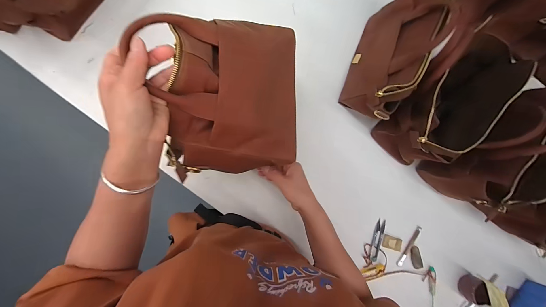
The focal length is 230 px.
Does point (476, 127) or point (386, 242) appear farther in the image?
point (386, 242)

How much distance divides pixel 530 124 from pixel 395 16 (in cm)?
31.5

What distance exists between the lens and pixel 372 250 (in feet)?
1.87

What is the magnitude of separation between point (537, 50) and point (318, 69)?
54.3 cm

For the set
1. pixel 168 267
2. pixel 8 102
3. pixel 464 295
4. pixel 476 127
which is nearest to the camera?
pixel 168 267

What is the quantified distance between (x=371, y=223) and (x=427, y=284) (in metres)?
0.21

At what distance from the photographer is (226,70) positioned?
31.3 centimetres

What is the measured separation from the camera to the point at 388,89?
0.42 meters

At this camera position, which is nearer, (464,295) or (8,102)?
(464,295)

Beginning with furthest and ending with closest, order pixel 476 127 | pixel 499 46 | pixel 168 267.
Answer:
pixel 499 46
pixel 476 127
pixel 168 267

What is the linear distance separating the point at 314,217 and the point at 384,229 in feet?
0.93

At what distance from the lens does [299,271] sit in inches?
11.24

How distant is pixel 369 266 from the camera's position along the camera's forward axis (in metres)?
0.57

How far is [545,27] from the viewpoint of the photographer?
548mm

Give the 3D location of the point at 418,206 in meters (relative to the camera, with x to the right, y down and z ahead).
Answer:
(0.367, 0.134, 0.580)

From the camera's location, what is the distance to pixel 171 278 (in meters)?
0.22

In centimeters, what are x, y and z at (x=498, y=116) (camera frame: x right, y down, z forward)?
(40.6, -6.6, 41.5)

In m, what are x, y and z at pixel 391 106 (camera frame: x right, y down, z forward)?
(0.225, -0.090, 0.436)

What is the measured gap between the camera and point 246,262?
0.879 feet

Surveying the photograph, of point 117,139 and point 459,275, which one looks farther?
point 459,275

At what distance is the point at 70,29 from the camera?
52.4 centimetres

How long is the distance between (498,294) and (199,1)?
99.0cm

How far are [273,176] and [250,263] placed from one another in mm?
194
